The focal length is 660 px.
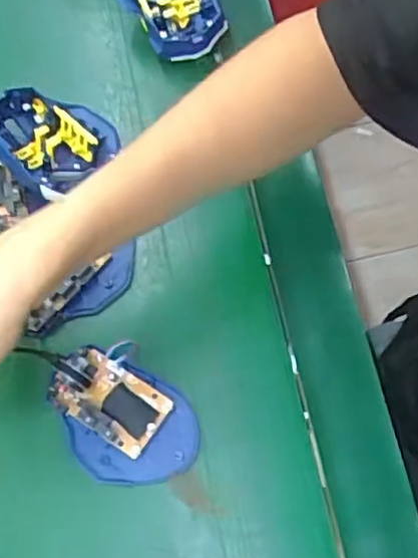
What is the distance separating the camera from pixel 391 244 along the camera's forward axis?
129.0 centimetres

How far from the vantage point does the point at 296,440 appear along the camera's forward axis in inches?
16.97

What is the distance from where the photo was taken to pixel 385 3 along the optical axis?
0.357 metres

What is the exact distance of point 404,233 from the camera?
129.0cm

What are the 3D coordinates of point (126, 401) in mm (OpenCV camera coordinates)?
(-54, 81, 436)

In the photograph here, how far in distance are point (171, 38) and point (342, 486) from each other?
35.8 centimetres

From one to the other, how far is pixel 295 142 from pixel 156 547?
26.8 centimetres

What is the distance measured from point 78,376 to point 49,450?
6.6cm

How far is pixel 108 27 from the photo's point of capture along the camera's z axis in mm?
560

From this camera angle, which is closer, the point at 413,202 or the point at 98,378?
the point at 98,378

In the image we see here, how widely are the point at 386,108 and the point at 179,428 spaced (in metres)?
0.236

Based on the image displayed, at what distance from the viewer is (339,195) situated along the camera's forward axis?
4.113ft

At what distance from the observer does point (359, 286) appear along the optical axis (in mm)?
1262

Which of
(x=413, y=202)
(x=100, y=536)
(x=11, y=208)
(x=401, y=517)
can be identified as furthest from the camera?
(x=413, y=202)

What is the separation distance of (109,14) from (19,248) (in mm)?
291

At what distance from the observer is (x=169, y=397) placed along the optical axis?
438mm

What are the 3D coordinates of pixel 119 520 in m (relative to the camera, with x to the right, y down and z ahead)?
(-0.059, 0.160, 0.434)

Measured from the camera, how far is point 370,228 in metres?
1.284

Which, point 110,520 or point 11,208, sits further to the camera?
point 11,208

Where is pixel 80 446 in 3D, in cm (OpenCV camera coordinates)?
(-8.4, 11.0, 43.3)

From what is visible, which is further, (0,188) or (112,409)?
(0,188)

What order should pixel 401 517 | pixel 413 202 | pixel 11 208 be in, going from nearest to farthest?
pixel 401 517, pixel 11 208, pixel 413 202

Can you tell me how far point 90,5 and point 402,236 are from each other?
87.9 centimetres
